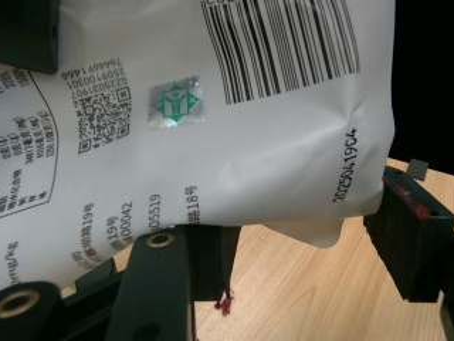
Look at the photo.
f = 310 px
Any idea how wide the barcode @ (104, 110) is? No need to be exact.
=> Around 1 cm
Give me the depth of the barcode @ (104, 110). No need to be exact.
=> Around 7 cm
